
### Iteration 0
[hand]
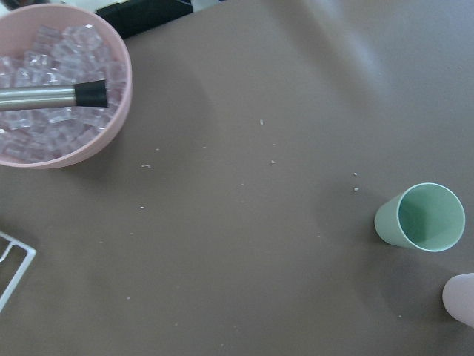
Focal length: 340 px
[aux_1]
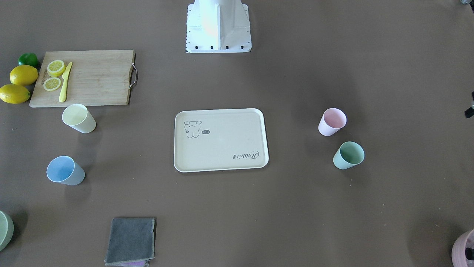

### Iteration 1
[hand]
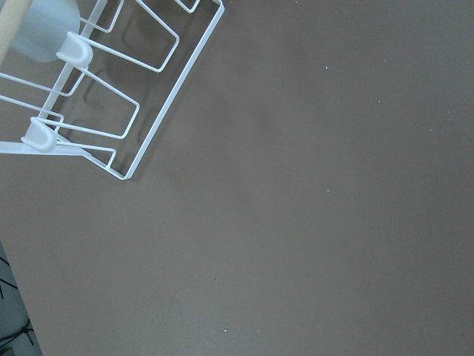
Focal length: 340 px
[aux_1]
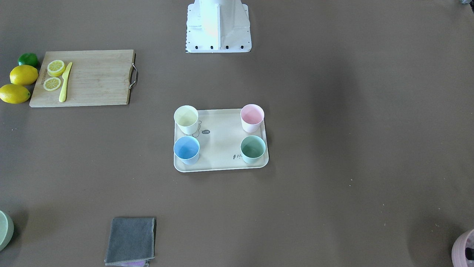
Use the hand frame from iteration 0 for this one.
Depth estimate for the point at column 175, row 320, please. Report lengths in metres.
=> Approx. 0.435 metres
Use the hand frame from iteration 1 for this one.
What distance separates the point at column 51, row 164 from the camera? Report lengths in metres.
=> Approx. 0.428 metres
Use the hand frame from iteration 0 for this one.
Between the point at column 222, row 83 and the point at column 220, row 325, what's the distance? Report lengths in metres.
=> Approx. 0.335 metres
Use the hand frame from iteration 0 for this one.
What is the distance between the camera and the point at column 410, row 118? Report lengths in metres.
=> Approx. 0.500 metres
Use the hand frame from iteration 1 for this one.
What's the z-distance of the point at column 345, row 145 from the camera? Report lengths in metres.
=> Approx. 0.375 metres
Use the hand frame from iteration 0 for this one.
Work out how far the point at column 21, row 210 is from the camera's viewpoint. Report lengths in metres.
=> Approx. 0.466 metres
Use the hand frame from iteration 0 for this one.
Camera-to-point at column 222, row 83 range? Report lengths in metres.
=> Approx. 0.511 metres
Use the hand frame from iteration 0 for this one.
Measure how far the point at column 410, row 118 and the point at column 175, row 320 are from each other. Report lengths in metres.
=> Approx. 0.429 metres
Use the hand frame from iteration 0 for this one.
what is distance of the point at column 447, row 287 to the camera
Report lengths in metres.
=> Approx. 0.439 metres
